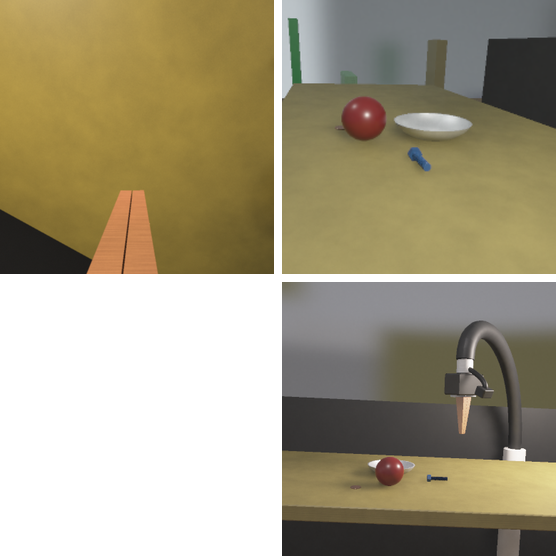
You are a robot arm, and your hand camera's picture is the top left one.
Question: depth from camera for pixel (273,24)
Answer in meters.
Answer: 0.187 meters

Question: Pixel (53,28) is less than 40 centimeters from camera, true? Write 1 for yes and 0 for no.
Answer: 1

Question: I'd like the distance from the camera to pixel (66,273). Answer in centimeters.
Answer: 51.9 centimeters

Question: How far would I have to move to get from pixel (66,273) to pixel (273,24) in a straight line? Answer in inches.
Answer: 23.6 inches

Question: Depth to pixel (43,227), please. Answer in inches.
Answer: 11.5 inches

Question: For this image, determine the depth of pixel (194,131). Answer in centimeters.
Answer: 22.7 centimeters

